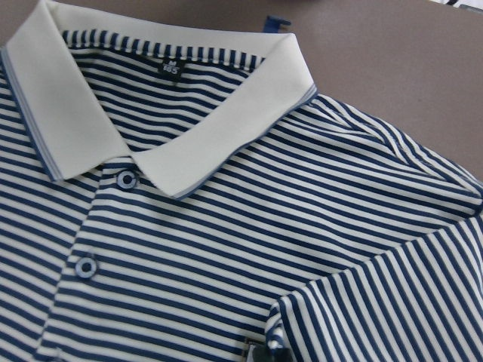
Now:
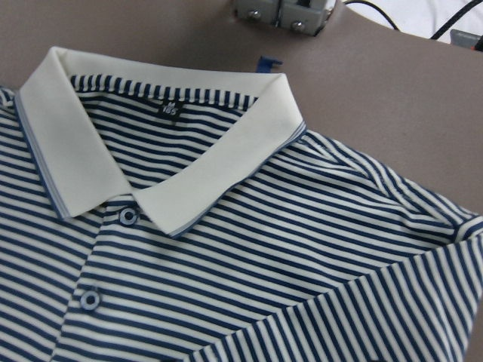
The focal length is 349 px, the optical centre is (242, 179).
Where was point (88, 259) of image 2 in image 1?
[83, 224]
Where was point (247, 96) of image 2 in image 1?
[254, 56]
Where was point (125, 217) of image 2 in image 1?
[123, 181]
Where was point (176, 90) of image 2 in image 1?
[178, 48]
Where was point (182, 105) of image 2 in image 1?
[184, 64]
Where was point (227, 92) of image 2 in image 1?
[232, 51]
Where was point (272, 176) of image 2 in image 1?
[280, 140]
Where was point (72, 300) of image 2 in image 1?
[66, 267]
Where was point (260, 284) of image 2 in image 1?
[269, 253]
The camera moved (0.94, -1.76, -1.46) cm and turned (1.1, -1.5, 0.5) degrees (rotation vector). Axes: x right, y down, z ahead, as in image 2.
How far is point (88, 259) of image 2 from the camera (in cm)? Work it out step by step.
Same point in image 1: (83, 224)
Lens distortion: small
With the camera's turn undone = (83, 224) rotated by (-1.1, 1.5, -0.5) degrees = (94, 232)
Shift in y = 232 - 259 = -27 px
Pixels from centre = 232 - 179 = 53 px
Depth = (focal length * move down - pixels from centre * move ahead) / shift = (349 * (-1.76) - 53 * (-1.46)) / (-27) = (-614.24 - (-77.38)) / (-27) = -536.86 / (-27) = 19.9 cm
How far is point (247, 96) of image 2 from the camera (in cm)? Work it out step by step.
Same point in image 1: (254, 56)
Lens distortion: small
With the camera's turn undone = (254, 56) rotated by (-1.1, 1.5, -0.5) degrees = (262, 63)
Shift in y = 63 - 96 = -33 px
Pixels from centre = 63 - 179 = -116 px
Depth = (focal length * move down - pixels from centre * move ahead) / shift = (349 * (-1.76) - (-116) * (-1.46)) / (-33) = (-614.24 - 169.36) / (-33) = -783.6 / (-33) = 23.7 cm
